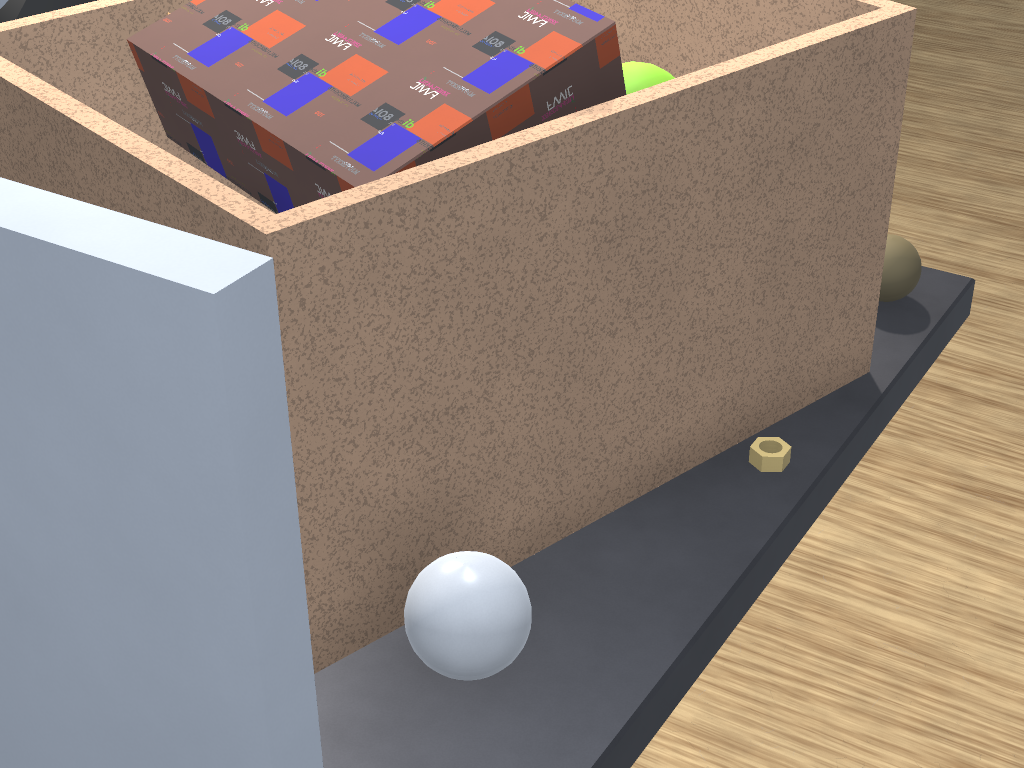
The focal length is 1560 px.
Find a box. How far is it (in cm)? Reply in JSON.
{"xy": [365, 83], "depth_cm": 70.9}
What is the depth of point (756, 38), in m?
0.88
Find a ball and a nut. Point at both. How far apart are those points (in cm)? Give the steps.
Ball: pixel (467, 615), depth ≈ 66.3 cm
Nut: pixel (770, 454), depth ≈ 83.0 cm
Offset across the image ≈ 16.8 cm
Depth offset = 83.0 − 66.3 = 16.7 cm
Straight-line distance = √(offset across the image² + depth offset²) = √(16.8² + 16.7²) = 23.7 cm
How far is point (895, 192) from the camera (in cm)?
270.2
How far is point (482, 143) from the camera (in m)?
0.69
